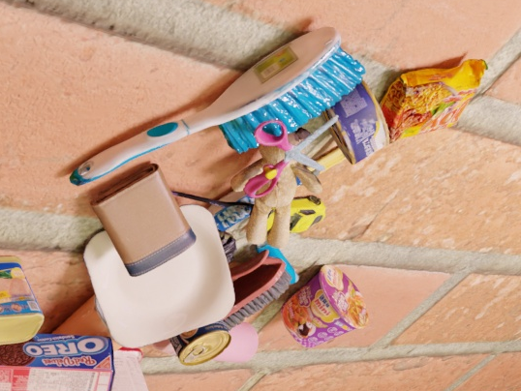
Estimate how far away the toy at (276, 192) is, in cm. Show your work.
Edge pixels: (267, 121), (284, 247)
True size parallel to the image plane ≈ 14.8 cm
Size in pixels = √((284 - 267)² + (247 - 121)²) = 127 px
Focal length ≈ 890 px
Depth = focal length · true size / size in pixels = 890 · 14.8 / 127 = 103.7 cm
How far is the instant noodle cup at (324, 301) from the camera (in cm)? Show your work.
Edge pixels: (296, 341), (355, 284)
True size parallel to the image plane ≈ 12.7 cm
Size in pixels = √((355 - 296)² + (341 - 284)²) = 82 px
Depth = focal length · true size / size in pixels = 890 · 12.7 / 82 = 137.8 cm
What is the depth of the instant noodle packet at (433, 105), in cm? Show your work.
Edge pixels: (380, 101), (485, 72)
True size parallel to the image plane ≈ 13.2 cm
Size in pixels = √((485 - 380)² + (101 - 72)²) = 109 px
Depth = focal length · true size / size in pixels = 890 · 13.2 / 109 = 107.8 cm
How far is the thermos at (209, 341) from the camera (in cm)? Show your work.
Edge pixels: (172, 342), (258, 337)
True size parallel to the image plane ≈ 12.8 cm
Size in pixels = √((258 - 172)² + (342 - 337)²) = 86 px
Depth = focal length · true size / size in pixels = 890 · 12.8 / 86 = 132.5 cm
